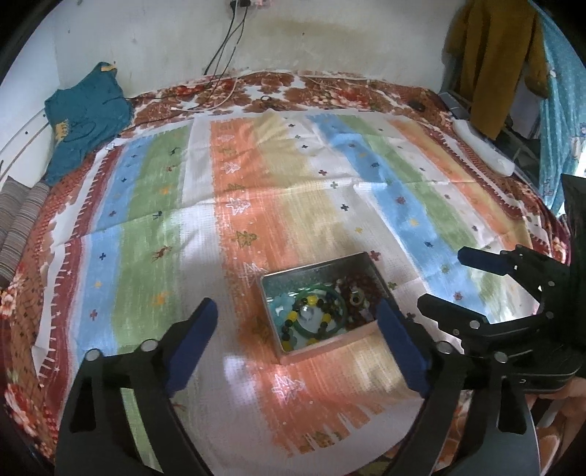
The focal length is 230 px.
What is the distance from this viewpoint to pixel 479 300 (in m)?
0.305

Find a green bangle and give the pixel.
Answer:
(340, 298)

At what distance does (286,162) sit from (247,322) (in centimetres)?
35.1

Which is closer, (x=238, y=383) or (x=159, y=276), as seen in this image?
(x=238, y=383)

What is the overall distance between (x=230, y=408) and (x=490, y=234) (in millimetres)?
648

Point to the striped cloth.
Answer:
(330, 205)

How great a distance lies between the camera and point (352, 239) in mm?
364

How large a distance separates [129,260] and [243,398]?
27.1 centimetres

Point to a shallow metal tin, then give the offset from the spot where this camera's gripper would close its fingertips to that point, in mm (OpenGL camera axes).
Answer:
[273,293], offset (-29, -30, -144)

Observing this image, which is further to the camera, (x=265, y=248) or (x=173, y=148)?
(x=173, y=148)

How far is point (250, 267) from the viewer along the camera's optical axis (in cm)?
31.6

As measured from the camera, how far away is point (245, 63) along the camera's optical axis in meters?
0.740

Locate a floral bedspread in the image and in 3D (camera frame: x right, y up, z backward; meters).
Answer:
(330,92), at (0.140, 0.624, -0.786)

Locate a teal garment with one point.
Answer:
(84, 121)

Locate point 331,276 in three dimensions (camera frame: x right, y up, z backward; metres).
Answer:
(0.045, -0.046, -0.292)

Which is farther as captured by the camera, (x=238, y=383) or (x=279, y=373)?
(x=279, y=373)

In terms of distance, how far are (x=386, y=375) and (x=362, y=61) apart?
1.228 metres

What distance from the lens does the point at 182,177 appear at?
1.372 ft

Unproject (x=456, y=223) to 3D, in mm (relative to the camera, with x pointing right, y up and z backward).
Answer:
(371, 42, -426)

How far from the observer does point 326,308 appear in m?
0.286

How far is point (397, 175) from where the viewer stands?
0.498 m

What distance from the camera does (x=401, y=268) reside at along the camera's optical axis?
12.70 inches
